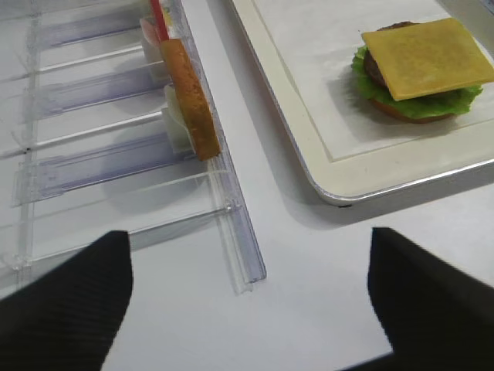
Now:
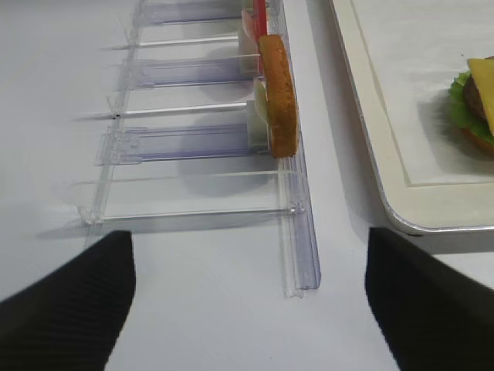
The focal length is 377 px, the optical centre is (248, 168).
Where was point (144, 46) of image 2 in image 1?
[45, 71]
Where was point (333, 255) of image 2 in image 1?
[274, 242]
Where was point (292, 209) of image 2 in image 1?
[228, 207]
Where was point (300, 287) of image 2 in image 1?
[249, 281]
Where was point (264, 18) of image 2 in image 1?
[163, 23]
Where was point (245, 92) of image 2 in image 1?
[161, 100]
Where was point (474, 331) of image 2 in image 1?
on the gripper
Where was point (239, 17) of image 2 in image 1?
[139, 26]
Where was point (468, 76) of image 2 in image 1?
[365, 50]
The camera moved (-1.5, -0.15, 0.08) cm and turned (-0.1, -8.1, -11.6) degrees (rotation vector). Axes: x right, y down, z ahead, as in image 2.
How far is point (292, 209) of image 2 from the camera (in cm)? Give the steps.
In image 1: (228, 207)
Lens distortion: small
With the camera's turn undone = (228, 207) rotated by (0.1, 8.1, 11.6) degrees = (274, 207)
Disparity in x = 274 - 292 = -18 px
Pixels from centre = 274 - 248 = 26 px
Depth = (focal length * move right - pixels from centre * move ahead) / disparity = (377 * (-1.5) - 26 * 0.08) / (-18) = (-565.5 - 2.08) / (-18) = -567.58 / (-18) = 31.5 cm
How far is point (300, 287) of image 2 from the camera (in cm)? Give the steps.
In image 1: (249, 281)
Lens distortion: small
With the camera's turn undone = (249, 281) rotated by (0.1, 8.1, 11.6) degrees = (279, 284)
Disparity in x = 279 - 300 = -21 px
Pixels from centre = 279 - 248 = 31 px
Depth = (focal length * move right - pixels from centre * move ahead) / disparity = (377 * (-1.5) - 31 * 0.08) / (-21) = (-565.5 - 2.48) / (-21) = -567.98 / (-21) = 27.0 cm
